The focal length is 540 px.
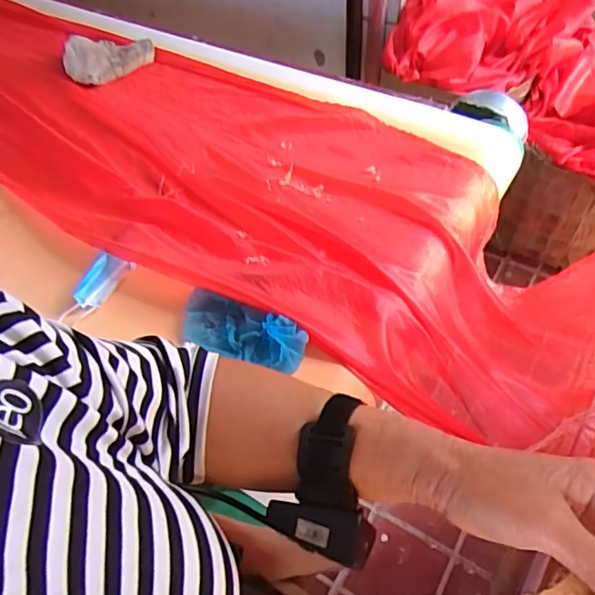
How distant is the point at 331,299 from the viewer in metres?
0.813

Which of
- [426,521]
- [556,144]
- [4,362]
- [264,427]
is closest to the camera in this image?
[4,362]

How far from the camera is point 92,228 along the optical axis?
918 mm

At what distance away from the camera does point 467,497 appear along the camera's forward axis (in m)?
0.308

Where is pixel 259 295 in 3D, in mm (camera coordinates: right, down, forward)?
(-57, -3, 806)

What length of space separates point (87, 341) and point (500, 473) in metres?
0.252

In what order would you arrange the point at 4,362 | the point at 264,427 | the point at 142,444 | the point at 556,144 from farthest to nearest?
the point at 556,144 → the point at 264,427 → the point at 142,444 → the point at 4,362

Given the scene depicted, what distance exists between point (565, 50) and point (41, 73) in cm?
135.2

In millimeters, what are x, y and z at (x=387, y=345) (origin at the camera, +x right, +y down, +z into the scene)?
(132, 70, 797)

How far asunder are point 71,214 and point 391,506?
934mm

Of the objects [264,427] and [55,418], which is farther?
[264,427]

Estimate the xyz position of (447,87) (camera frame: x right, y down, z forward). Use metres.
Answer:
(0.415, -0.580, 1.501)

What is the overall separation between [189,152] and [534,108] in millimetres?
1033

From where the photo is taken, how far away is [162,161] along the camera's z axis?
1031mm

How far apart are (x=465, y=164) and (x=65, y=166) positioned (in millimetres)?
758

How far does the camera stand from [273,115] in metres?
1.111

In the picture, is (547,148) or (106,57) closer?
(106,57)

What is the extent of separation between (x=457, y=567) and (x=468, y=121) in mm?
966

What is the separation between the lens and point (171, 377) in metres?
0.370

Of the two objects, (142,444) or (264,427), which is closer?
(142,444)

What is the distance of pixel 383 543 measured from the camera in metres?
1.268

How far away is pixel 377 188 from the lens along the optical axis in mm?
968

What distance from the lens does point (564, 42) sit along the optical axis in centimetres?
147.4
